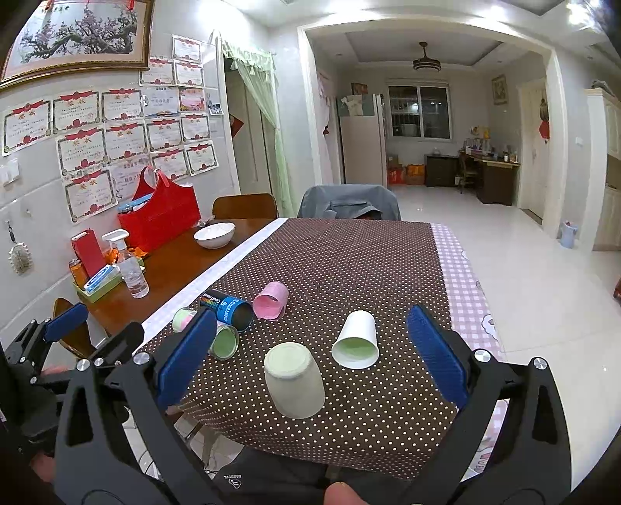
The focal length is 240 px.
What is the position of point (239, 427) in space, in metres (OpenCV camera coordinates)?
(-0.113, 0.293, 0.279)

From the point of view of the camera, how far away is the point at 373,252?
0.70m

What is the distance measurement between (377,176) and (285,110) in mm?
2088

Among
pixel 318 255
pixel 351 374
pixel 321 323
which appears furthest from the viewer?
pixel 318 255

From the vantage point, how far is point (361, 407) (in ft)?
0.91

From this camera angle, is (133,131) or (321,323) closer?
(321,323)

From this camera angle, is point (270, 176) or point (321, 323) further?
point (270, 176)

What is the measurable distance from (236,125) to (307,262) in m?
2.30

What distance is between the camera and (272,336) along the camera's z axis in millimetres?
433

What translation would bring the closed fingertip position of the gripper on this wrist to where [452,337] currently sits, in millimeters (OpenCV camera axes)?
(54, 2, -53)

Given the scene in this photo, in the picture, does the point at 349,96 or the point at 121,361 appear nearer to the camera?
the point at 121,361

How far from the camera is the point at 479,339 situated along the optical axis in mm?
338

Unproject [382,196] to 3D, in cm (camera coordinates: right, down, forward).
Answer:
(35.1, -21.3, 112.7)

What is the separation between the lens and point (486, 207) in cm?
298.0

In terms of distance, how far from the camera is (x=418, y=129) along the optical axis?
430.9cm

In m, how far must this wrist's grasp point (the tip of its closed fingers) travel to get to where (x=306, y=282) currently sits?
0.47

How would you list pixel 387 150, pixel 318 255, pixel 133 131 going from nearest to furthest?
pixel 318 255
pixel 133 131
pixel 387 150

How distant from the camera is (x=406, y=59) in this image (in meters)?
3.33

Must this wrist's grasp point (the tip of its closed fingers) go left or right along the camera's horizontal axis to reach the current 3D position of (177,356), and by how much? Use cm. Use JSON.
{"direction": "left", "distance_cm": 5.0}

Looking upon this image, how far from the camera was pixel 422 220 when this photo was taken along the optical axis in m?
2.76

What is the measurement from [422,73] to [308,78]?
324.8cm

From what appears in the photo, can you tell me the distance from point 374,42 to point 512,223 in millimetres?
3375

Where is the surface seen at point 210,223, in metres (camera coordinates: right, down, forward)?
(-0.518, -0.088, 1.154)

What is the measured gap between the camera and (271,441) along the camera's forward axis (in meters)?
0.26

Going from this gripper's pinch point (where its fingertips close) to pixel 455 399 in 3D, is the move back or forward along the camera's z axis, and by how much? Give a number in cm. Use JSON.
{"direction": "back", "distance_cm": 7.1}

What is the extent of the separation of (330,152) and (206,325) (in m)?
3.32

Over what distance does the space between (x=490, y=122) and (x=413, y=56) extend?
6.665ft
